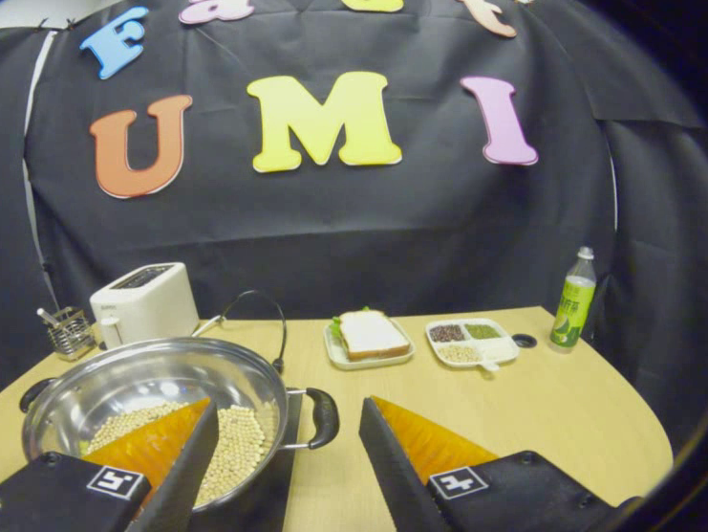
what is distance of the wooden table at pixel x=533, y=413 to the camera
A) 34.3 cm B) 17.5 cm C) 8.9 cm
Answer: A
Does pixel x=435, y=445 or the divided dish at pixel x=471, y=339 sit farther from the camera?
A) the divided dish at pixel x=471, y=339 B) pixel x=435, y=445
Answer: A
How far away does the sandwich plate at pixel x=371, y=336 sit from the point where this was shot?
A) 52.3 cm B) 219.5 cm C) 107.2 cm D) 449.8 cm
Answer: A
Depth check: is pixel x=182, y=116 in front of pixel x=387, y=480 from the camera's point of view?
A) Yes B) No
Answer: B
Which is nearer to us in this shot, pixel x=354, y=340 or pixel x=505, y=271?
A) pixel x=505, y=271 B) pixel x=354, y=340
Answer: B
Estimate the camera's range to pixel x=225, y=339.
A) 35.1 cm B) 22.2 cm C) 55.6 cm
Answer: C
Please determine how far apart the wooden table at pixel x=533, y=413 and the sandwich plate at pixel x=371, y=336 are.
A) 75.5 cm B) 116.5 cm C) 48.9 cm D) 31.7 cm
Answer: D
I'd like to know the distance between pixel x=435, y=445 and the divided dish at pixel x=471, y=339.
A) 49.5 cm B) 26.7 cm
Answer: A
